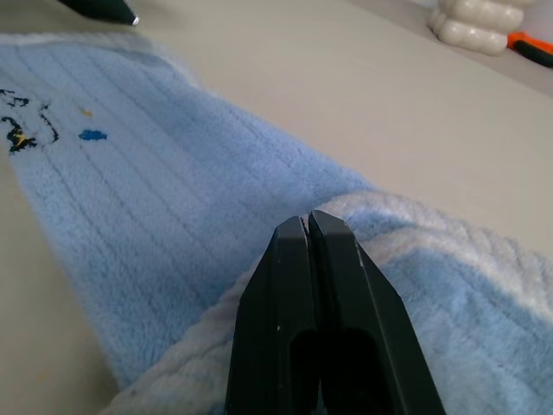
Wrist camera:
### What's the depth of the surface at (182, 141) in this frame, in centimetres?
14.2 centimetres.

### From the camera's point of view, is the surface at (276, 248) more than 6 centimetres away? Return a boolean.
True

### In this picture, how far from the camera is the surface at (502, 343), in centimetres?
8.5 centimetres.

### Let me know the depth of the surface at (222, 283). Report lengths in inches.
3.8 inches.

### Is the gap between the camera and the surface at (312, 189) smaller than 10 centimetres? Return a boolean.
False

